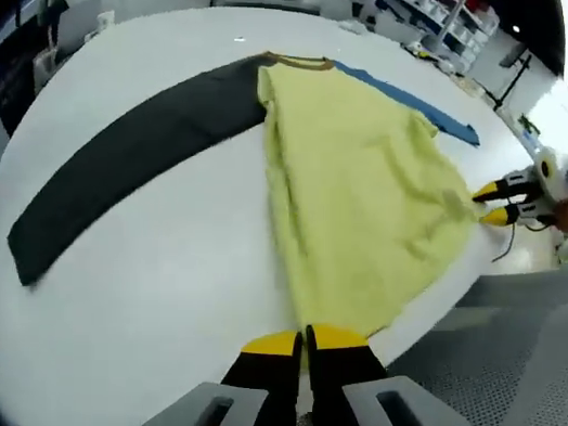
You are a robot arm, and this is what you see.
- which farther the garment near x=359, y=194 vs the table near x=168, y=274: the garment
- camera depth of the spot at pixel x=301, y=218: 7 inches
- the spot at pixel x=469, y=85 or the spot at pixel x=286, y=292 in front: the spot at pixel x=286, y=292
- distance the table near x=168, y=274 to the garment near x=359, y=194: 7 inches
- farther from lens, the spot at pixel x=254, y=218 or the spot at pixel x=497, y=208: the spot at pixel x=497, y=208
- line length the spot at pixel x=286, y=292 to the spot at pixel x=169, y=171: 5 inches
